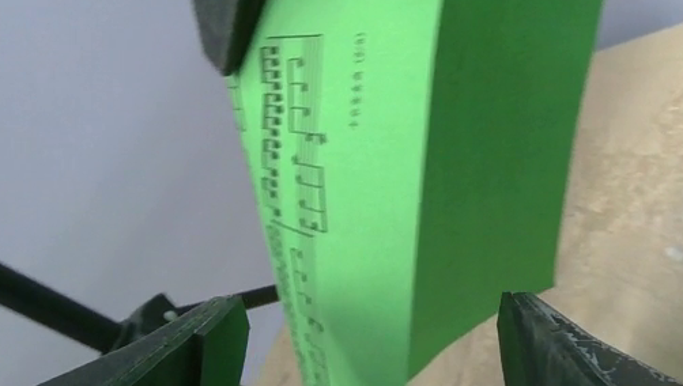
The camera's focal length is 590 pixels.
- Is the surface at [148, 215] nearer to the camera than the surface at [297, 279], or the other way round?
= surface at [297, 279]
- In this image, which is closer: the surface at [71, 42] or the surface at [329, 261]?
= surface at [329, 261]
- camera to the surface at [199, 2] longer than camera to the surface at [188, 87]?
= no
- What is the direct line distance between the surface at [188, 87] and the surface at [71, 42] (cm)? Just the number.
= 13.8
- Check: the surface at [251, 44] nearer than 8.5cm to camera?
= no
